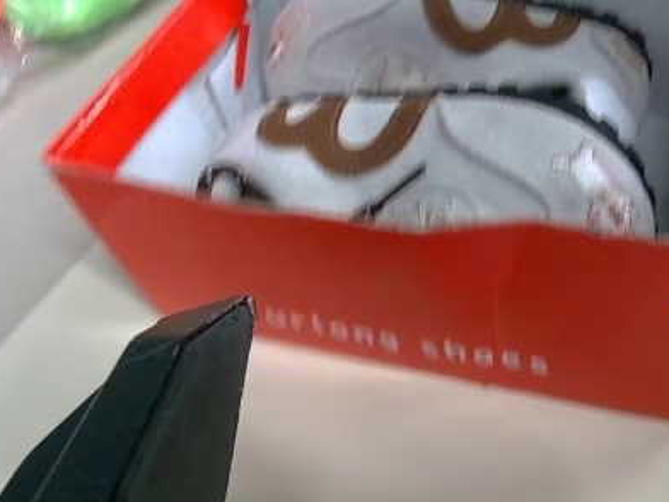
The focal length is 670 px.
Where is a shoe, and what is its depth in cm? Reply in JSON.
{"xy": [447, 157], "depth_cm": 20.2}
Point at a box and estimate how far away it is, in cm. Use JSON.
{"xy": [536, 308], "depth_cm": 17.4}
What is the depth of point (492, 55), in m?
0.232
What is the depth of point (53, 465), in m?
0.063
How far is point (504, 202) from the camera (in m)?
0.194
